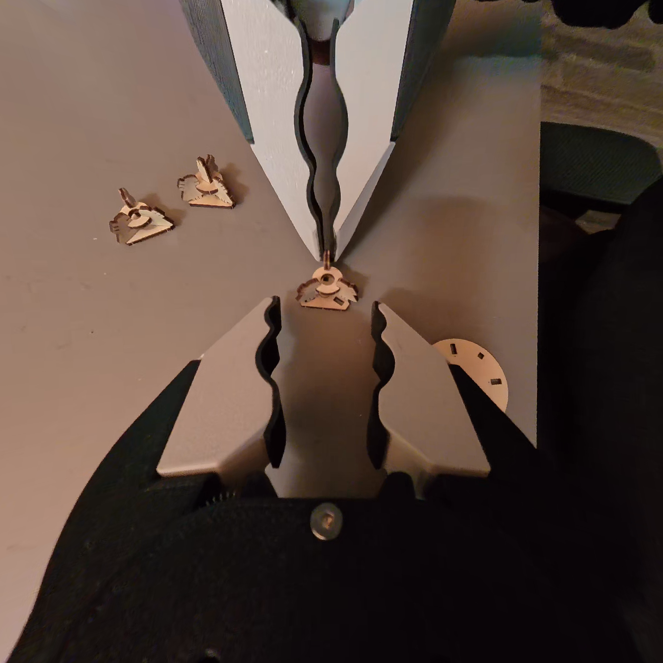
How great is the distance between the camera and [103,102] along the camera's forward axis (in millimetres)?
198

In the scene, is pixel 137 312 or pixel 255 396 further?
pixel 137 312

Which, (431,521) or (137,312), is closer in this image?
(431,521)

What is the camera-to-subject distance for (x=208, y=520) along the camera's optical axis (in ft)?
0.164

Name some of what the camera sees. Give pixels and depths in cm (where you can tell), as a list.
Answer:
- round wooden disc (477, 373)
- grey table (71, 322): 15.3 cm

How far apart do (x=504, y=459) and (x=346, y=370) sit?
0.319 ft

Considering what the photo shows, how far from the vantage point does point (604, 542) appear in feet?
0.437

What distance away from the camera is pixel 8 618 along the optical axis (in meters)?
0.116

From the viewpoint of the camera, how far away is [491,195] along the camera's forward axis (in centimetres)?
19.8

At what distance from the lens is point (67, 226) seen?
0.553ft

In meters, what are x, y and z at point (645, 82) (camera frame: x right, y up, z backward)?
(1.543, 1.227, -1.368)

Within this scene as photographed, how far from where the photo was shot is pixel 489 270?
18.1cm

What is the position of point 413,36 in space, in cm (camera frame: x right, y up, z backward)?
(2.8, 10.1, -9.5)

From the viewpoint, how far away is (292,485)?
13.8 centimetres

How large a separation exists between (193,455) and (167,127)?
9.12 inches

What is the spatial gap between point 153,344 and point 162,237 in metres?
0.068

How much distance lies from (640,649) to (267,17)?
0.942 ft

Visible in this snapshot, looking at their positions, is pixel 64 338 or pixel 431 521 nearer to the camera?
pixel 431 521
